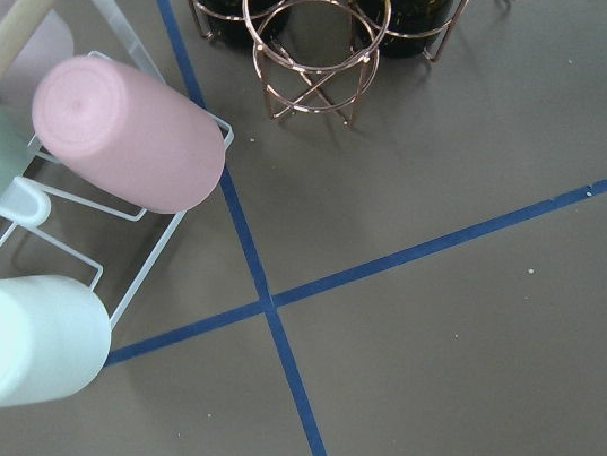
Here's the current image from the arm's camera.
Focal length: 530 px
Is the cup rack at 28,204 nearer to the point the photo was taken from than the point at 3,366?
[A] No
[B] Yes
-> A
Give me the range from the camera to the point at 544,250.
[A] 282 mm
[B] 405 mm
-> B
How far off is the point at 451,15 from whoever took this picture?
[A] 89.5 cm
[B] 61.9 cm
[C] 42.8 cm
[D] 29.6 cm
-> C
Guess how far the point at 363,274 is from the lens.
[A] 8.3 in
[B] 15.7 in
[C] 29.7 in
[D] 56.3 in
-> B
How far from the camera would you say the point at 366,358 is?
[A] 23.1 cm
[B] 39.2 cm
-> B
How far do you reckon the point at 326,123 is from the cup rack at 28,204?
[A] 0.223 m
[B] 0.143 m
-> A
